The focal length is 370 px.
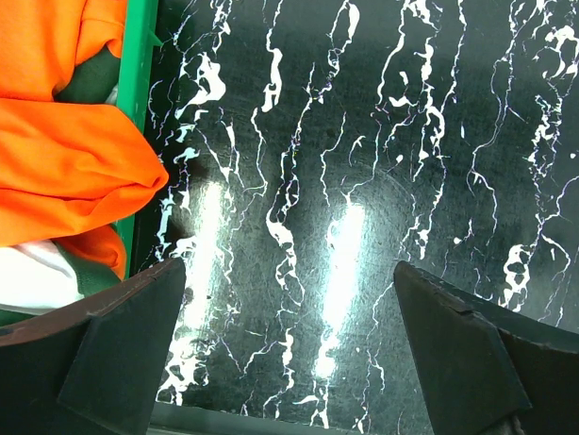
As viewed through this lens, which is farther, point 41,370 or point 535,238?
point 535,238

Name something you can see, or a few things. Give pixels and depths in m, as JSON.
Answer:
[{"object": "orange cloth", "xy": [57, 161], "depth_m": 0.218}, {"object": "green bin", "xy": [138, 105], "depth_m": 0.262}]

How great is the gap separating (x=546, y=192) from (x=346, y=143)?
0.185 m

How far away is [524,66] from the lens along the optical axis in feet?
1.018

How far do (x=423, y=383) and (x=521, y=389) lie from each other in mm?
54

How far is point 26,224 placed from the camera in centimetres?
20.7

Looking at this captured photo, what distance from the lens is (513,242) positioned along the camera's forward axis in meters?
0.325

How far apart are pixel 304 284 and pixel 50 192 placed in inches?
8.00

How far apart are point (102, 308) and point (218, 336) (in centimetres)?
25.5

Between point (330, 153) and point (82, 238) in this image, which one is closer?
point (82, 238)

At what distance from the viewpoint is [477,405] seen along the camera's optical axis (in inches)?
3.23

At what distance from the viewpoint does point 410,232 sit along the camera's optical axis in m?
0.323

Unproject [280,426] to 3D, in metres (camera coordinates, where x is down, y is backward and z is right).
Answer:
(0.197, -0.342, -0.008)

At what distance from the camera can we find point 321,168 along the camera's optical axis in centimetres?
31.7

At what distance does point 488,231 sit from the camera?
32.4cm

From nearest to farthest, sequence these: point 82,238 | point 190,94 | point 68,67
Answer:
point 82,238, point 68,67, point 190,94

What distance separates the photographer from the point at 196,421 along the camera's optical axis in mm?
343

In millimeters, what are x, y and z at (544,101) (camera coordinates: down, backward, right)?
(-101, -313, 221)
